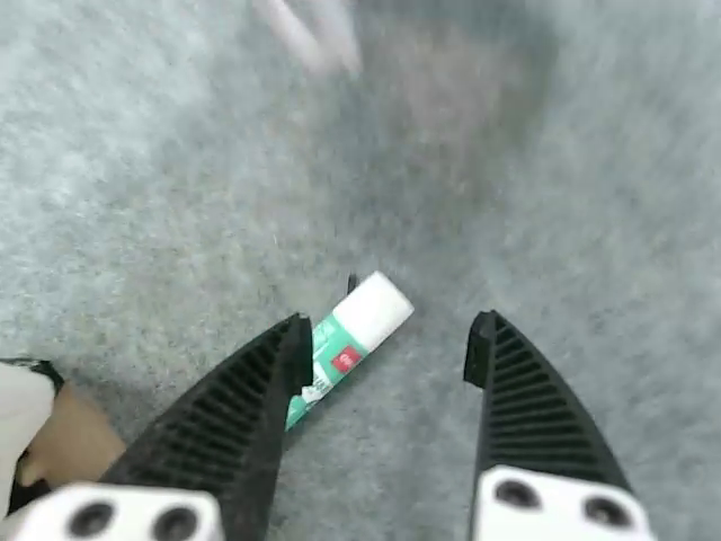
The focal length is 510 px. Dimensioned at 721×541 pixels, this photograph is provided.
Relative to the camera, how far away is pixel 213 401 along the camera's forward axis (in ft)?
0.329

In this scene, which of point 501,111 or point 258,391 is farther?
point 501,111

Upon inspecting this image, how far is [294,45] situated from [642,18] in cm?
13.0

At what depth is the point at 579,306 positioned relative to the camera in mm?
178

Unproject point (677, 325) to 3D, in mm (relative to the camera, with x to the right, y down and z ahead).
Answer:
(111, 20, 176)

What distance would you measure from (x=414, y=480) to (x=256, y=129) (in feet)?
0.448

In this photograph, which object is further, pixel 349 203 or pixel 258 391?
pixel 349 203

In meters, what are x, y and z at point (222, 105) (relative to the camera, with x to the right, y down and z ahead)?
(-0.049, -0.060, 0.190)

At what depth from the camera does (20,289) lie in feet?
0.601

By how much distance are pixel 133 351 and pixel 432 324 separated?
106 millimetres

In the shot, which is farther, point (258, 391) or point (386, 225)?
point (386, 225)

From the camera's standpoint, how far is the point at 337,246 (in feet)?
0.600

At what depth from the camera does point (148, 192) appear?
0.187 meters

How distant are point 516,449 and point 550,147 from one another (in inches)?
5.13

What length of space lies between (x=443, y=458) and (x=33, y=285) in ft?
0.514

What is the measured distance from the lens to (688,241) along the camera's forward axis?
0.588 ft

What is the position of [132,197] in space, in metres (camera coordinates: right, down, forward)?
(-0.080, -0.025, 0.186)

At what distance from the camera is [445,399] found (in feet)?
0.577

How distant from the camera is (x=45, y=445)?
147 millimetres

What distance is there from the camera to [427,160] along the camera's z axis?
186 mm
